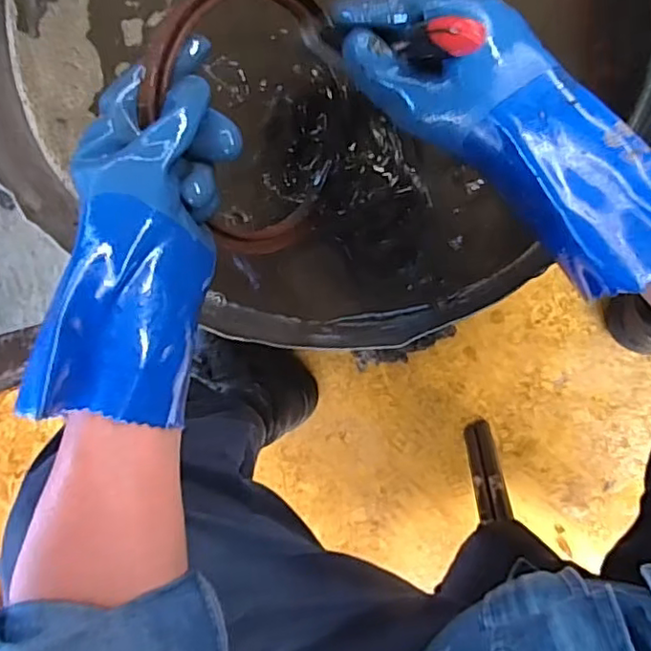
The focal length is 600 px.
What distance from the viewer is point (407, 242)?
475 mm

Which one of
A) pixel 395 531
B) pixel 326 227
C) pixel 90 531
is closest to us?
pixel 90 531

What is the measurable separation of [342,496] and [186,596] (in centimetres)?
50.8

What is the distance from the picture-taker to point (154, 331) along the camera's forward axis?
13.42 inches

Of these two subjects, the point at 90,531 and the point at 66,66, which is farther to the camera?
the point at 66,66

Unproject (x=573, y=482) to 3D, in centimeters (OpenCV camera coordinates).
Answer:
(31.6, 19.0, 78.6)

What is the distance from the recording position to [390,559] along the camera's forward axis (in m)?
0.854

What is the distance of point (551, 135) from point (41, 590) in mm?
338

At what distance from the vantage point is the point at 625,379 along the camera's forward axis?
0.738 m

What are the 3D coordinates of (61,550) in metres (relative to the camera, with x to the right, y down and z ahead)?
(-0.128, 0.106, 0.333)

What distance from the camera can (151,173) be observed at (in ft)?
1.055

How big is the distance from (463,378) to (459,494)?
0.491 feet

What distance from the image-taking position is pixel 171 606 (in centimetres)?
34.5

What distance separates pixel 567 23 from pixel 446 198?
171 mm

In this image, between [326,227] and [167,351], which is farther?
[326,227]

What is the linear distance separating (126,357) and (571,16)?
16.09 inches

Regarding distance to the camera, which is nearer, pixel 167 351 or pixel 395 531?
pixel 167 351

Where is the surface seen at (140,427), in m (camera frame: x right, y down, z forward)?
(-0.096, 0.050, 0.341)

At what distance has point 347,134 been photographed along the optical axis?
1.553 feet

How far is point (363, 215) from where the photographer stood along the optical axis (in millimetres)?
475

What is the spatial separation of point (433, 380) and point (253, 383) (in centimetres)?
23.0

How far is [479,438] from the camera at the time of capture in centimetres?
76.6

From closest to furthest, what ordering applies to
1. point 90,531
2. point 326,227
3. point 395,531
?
1. point 90,531
2. point 326,227
3. point 395,531
